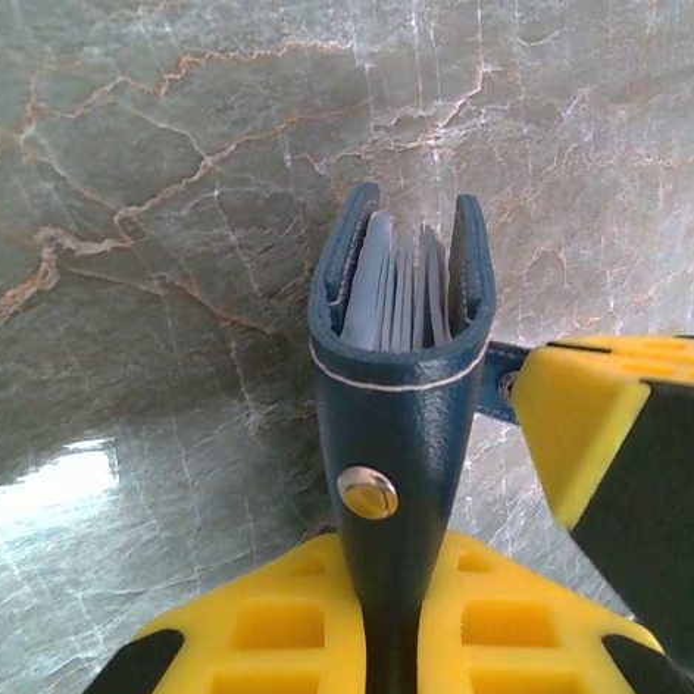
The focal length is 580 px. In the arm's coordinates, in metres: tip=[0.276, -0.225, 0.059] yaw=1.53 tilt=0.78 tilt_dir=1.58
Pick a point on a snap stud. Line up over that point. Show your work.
Snap stud: at (368, 493)
Where the gripper would land: (235, 452)
Offset right in the picture: about -0.017 m (measured in the arm's xy plane; from this camera angle, the point appears right of the landing spot)
Offset up in the picture: about 0.032 m (measured in the arm's xy plane; from this camera angle, the point appears below the landing spot)
Picture right, in the arm's axes = (cos(yaw), sin(yaw)) = (cos(1.53), sin(1.53)) = (0.041, 0.999)
Picture up, in the arm's axes = (-sin(yaw), cos(yaw)) = (-0.999, 0.041)
Move = offset right * picture right + offset up * picture up = -0.017 * (0.041, 0.999) + 0.032 * (-0.999, 0.041) = (-0.033, -0.016) m
Goal = tip + move = (0.276, -0.225) + (-0.033, -0.016) = (0.243, -0.241) m
Distance to move = sqrt((-0.033)^2 + (-0.016)^2) = 0.037 m
Lined up before the move (within 0.02 m)? 0.037 >= 0.02, so no
